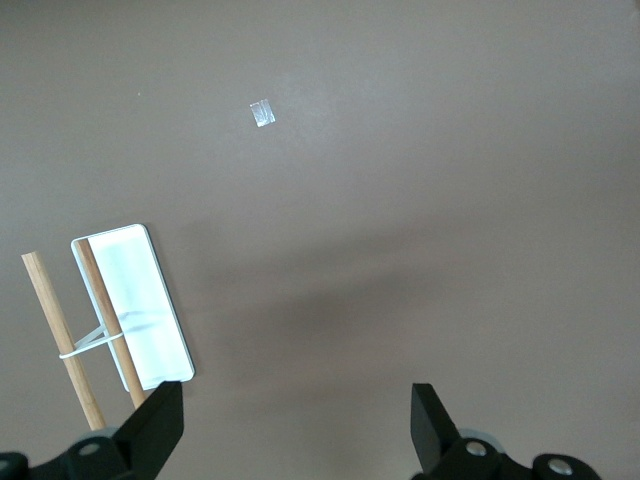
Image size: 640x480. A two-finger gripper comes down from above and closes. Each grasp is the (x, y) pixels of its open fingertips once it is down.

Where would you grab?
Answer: [[62, 364], [109, 356]]

